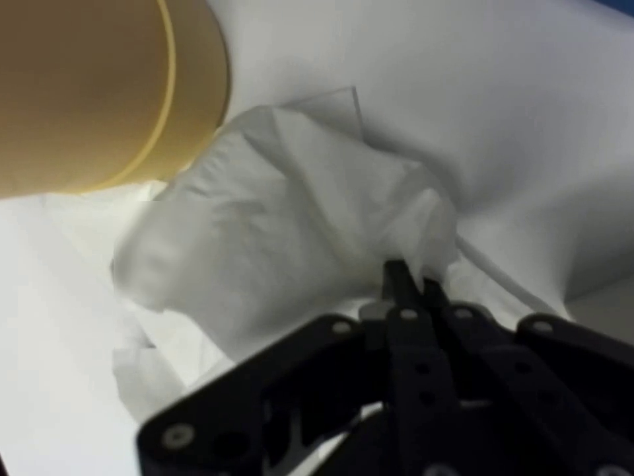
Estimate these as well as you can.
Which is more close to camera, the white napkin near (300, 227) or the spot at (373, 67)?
The white napkin near (300, 227).
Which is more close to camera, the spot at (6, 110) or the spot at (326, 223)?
The spot at (6, 110).
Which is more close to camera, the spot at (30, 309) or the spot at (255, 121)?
The spot at (255, 121).
